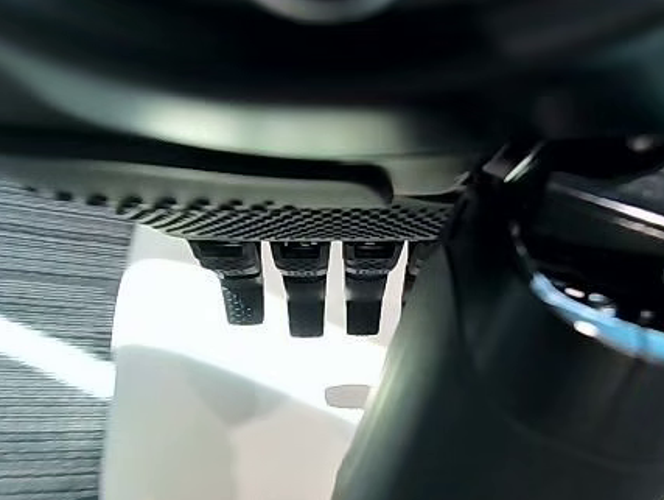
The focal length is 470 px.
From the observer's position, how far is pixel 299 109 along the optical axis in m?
0.06

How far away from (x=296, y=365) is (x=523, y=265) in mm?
174

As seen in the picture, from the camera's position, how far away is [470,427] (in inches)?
2.52

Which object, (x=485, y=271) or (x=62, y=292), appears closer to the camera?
(x=485, y=271)

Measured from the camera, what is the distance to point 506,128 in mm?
55

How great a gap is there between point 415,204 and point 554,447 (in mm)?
42

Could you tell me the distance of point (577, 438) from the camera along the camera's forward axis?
0.188 ft

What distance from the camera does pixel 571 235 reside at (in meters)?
0.06

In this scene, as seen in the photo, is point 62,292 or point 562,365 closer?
point 562,365

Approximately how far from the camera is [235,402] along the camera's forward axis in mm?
212

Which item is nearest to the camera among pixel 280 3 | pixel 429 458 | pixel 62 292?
pixel 280 3

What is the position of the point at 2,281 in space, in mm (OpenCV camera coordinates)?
(-429, 42, 634)

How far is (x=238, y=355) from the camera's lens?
0.22 metres

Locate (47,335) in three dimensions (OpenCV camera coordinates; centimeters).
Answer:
(-37.0, 11.3, 62.6)

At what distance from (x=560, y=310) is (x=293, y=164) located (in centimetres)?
3.9

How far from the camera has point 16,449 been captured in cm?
57.5

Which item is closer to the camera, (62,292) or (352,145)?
(352,145)

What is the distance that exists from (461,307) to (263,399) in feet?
0.54

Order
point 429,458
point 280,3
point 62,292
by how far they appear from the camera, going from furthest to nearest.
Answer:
point 62,292
point 429,458
point 280,3

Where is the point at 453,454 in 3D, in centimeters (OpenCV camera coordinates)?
(1.8, 3.0, 6.6)

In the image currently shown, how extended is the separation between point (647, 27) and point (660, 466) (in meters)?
0.05

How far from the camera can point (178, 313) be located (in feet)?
0.77
